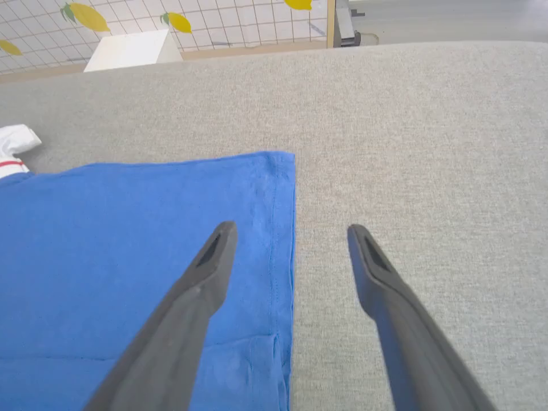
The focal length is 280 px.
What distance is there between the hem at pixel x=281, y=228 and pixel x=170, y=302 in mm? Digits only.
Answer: 171
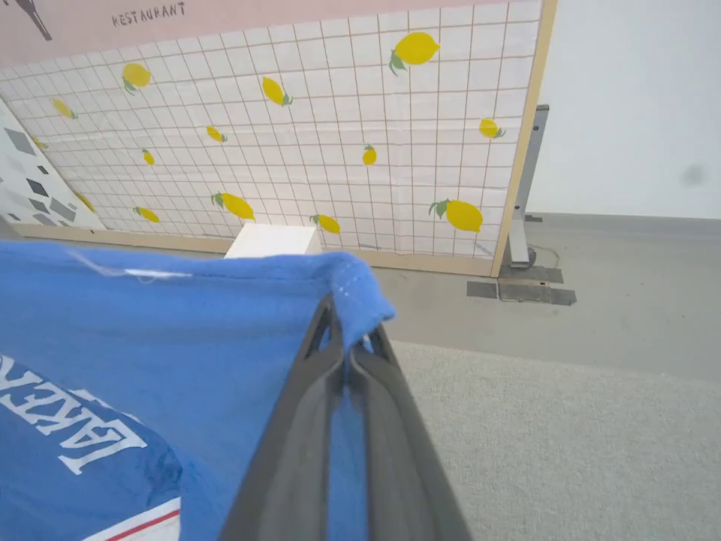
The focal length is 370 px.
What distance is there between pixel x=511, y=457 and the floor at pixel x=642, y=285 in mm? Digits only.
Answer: 728
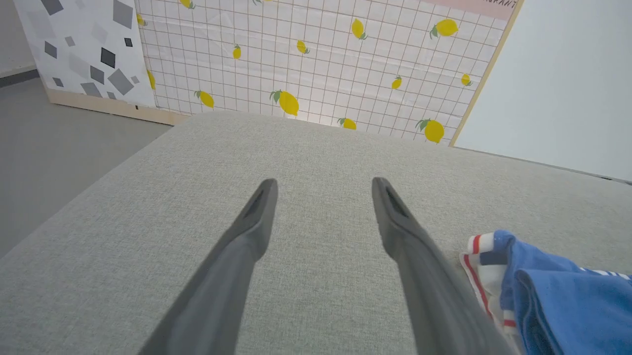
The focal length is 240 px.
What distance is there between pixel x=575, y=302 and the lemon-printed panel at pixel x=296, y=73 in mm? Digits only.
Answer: 885
